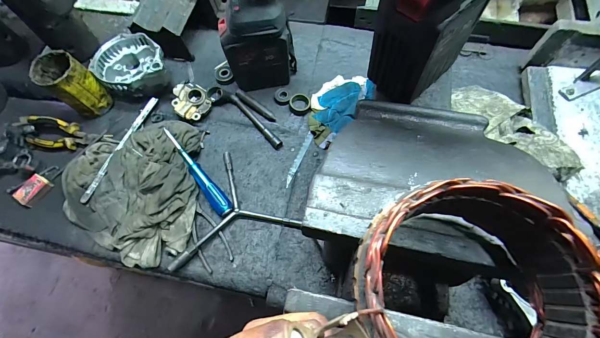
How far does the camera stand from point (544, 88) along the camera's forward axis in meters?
0.540

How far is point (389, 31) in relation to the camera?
0.314 metres

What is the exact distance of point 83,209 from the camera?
0.516 m

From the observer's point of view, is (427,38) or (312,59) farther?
(312,59)

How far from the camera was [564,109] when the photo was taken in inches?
20.19

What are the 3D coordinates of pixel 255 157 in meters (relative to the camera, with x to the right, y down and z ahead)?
(-0.084, -0.021, 0.547)

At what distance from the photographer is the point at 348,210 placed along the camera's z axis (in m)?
0.215

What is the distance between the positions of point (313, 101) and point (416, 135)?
0.324m

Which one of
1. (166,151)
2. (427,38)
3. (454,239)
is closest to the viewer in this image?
(454,239)

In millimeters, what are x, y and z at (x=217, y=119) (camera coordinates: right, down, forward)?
(-165, -99, 583)

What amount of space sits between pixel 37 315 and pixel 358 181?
168.5cm

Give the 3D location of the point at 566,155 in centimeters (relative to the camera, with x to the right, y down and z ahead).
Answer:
(39.2, -1.9, 43.0)

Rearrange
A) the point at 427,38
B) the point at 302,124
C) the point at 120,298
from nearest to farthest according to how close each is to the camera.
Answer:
the point at 427,38
the point at 302,124
the point at 120,298

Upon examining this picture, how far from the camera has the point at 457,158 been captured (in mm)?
247

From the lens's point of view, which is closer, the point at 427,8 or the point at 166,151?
the point at 427,8

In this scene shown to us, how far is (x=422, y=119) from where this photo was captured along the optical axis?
1.110 feet

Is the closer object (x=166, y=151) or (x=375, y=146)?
(x=375, y=146)

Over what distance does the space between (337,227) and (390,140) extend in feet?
0.338

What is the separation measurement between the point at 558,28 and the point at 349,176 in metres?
0.537

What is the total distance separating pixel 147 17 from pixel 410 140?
592 millimetres

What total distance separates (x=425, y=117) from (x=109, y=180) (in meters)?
0.534

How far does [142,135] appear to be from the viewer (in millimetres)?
531

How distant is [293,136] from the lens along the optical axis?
1.839ft
